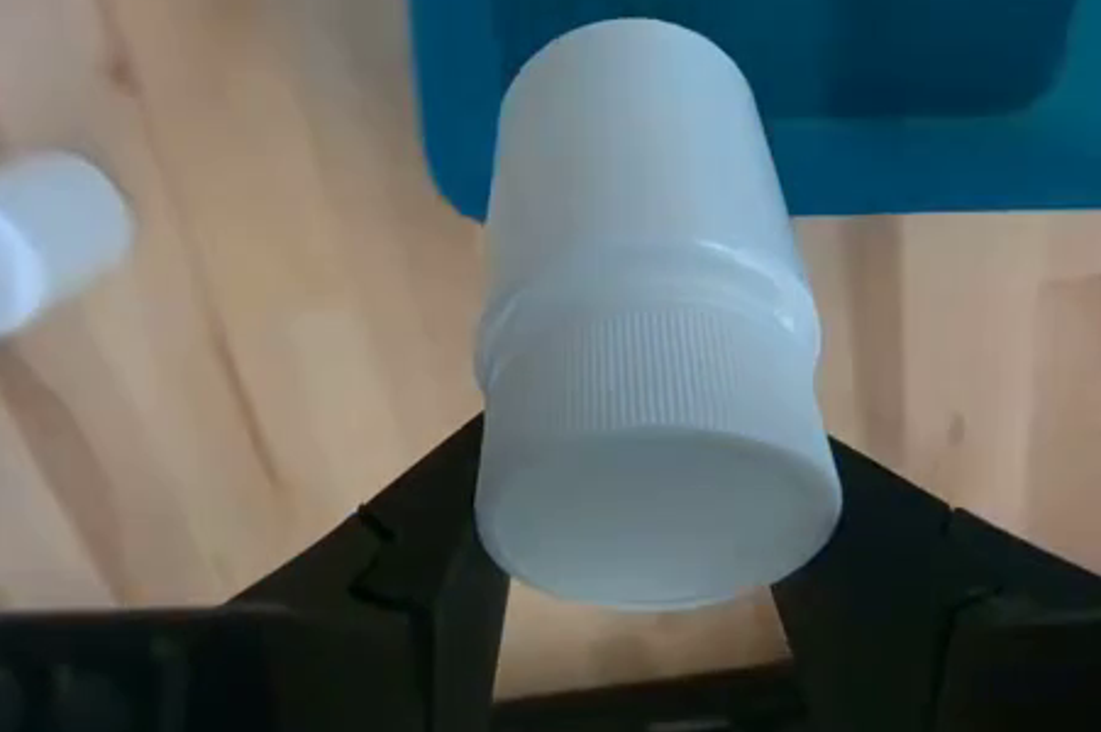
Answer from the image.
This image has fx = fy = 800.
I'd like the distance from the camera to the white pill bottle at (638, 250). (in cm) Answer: Looks like 8.1 cm.
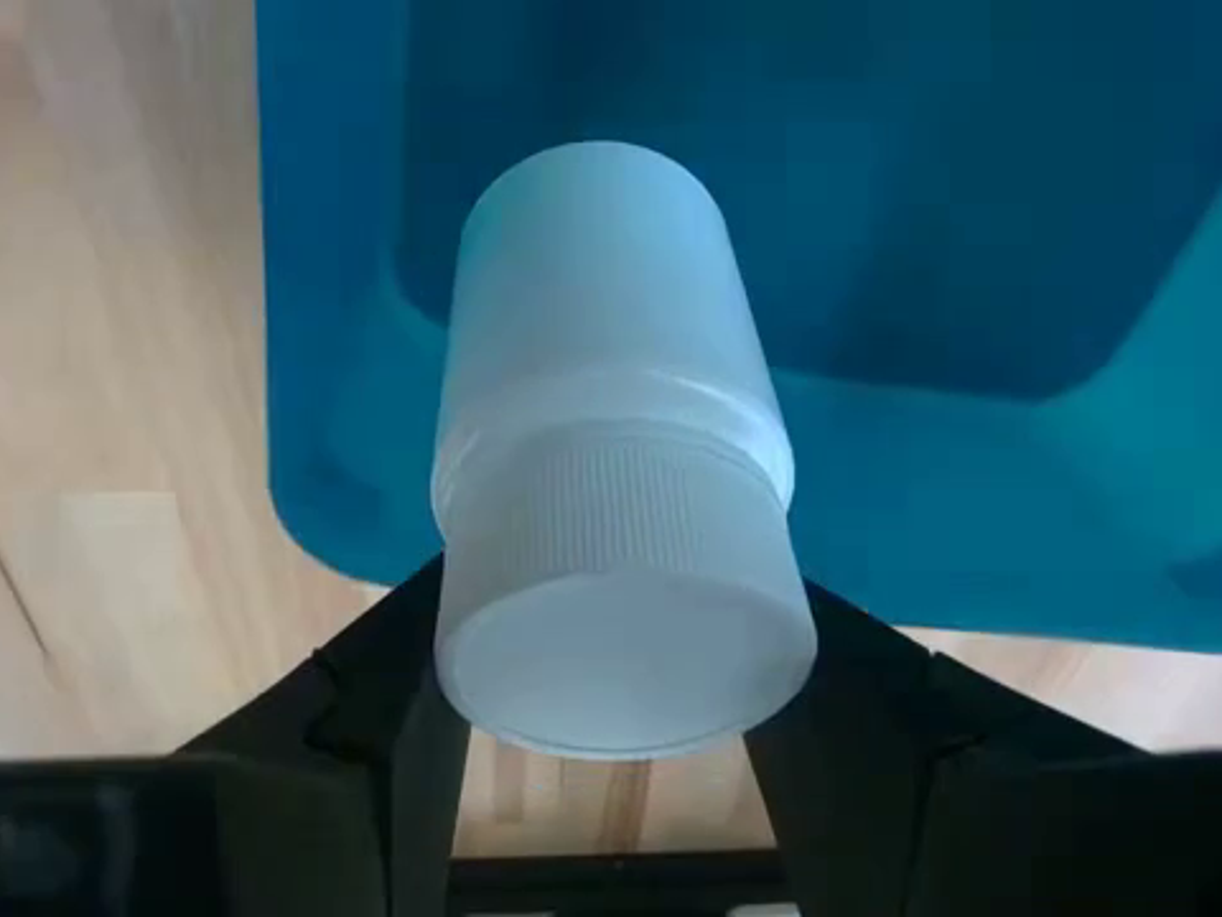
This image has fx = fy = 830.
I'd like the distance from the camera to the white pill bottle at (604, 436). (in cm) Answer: Looks like 8.0 cm.
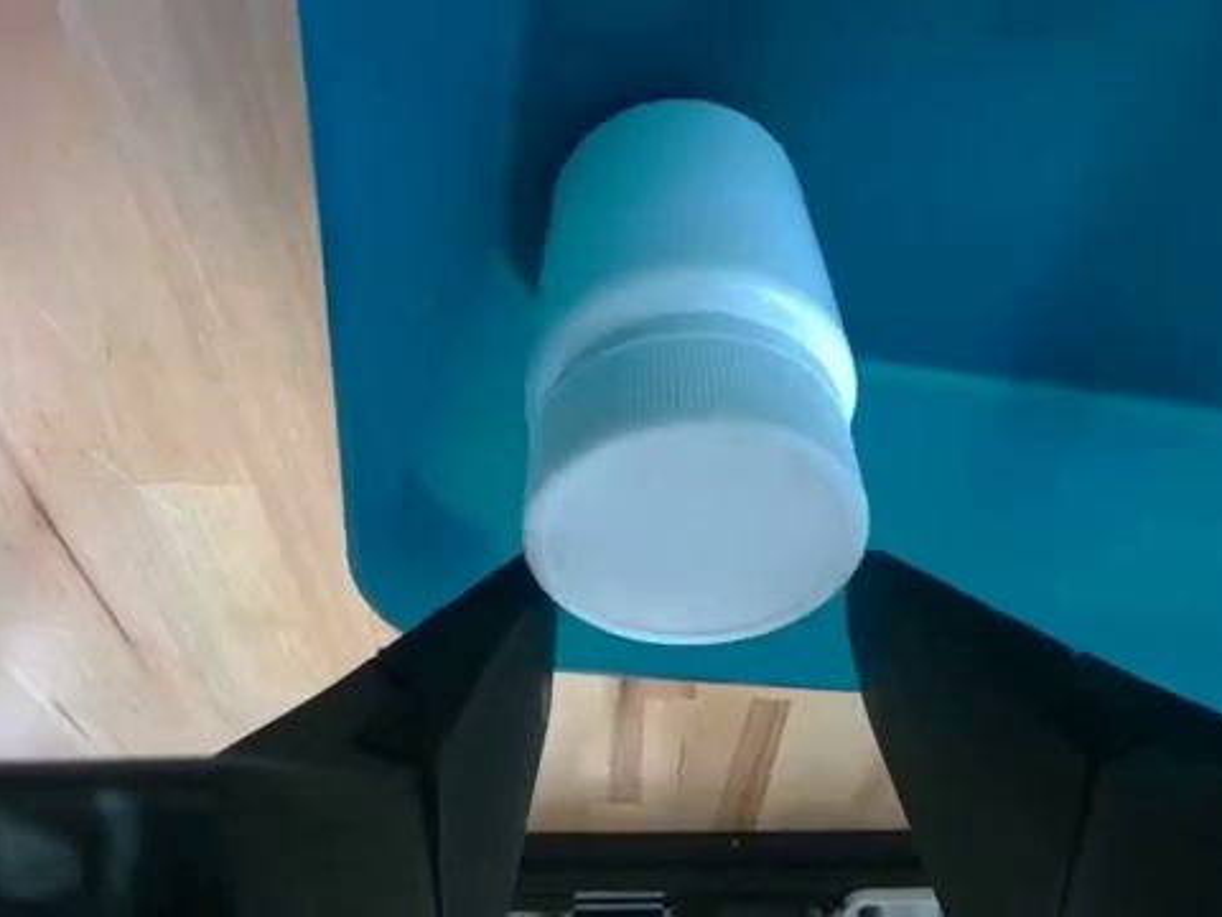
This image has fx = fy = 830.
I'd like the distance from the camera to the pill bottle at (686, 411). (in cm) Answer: Looks like 7.9 cm.
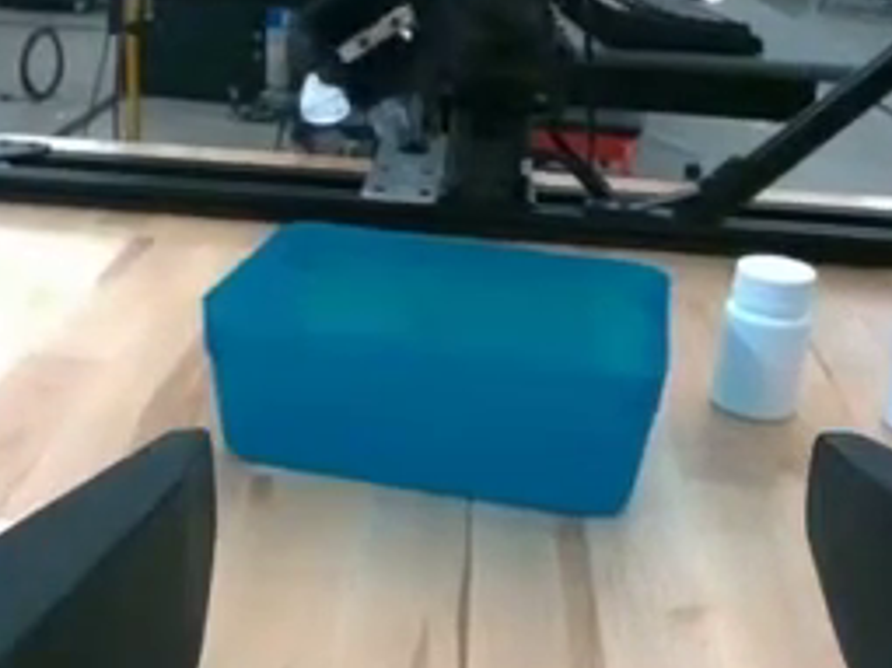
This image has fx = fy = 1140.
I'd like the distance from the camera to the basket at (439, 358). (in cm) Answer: Looks like 44.9 cm.
